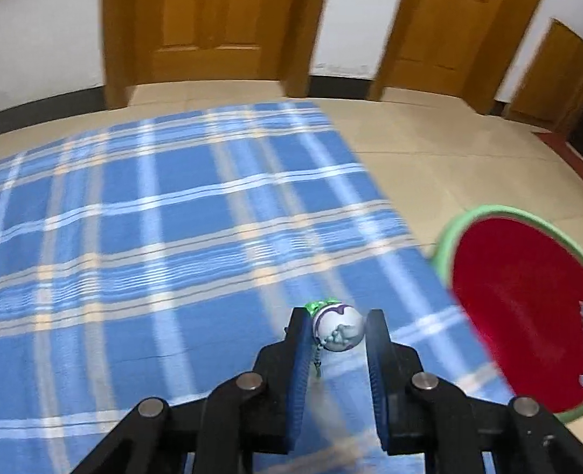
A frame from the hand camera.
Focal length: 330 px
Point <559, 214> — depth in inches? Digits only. 50.7
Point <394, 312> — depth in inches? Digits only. 7.8
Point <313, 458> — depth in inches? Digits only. 5.5
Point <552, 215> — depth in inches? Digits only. 49.7
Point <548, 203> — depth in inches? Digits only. 52.2
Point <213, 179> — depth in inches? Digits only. 10.2
